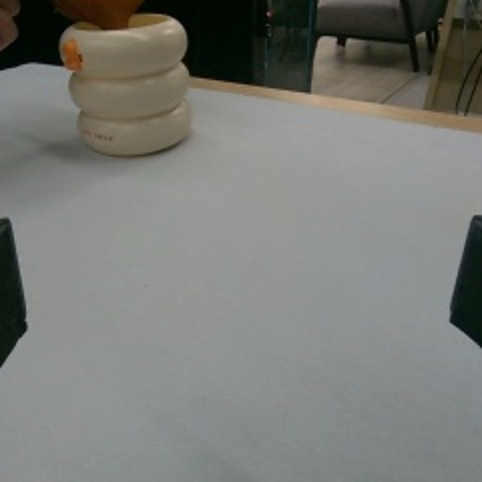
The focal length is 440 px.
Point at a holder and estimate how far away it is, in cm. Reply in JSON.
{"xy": [127, 85], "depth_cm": 33.9}
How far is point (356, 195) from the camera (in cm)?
30.2
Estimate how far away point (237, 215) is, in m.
0.290
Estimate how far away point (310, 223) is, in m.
0.277
